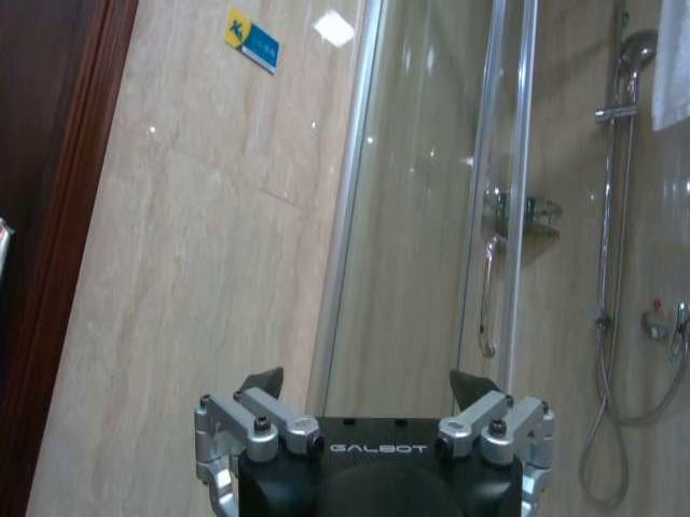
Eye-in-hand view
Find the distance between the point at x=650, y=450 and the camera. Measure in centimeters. approximately 100.4 centimeters
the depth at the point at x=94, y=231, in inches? approximately 24.0 inches
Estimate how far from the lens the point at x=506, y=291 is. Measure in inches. approximately 23.3 inches
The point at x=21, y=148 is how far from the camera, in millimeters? approximately 626 millimeters
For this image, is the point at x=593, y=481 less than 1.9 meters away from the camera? yes
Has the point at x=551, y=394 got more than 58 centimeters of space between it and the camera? yes
